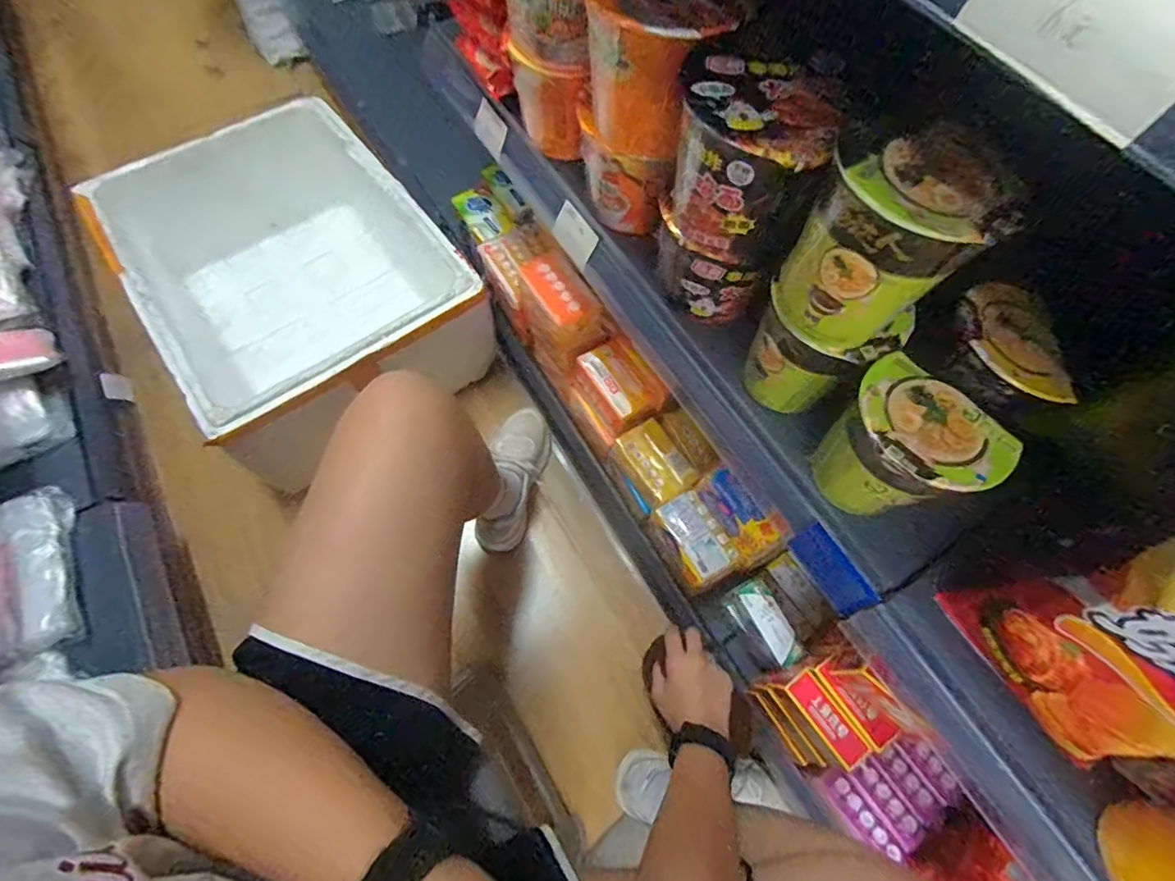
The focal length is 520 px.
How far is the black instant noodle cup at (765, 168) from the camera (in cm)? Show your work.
Edges: (741, 53), (741, 265)
Physical size ≈ 15.6 cm
Size in pixels = 265 - 53 = 212 px
Depth = focal length * physical size / size in pixels = 520 * 15.6 / 212 = 38.3 cm
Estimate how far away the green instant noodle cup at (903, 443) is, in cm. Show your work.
Edges: (862, 376), (1010, 476)
Physical size ≈ 13.7 cm
Size in pixels = sqrt((1010 - 862)^2 + (476 - 376)^2) = 179 px
Depth = focal length * physical size / size in pixels = 520 * 13.7 / 179 = 39.8 cm
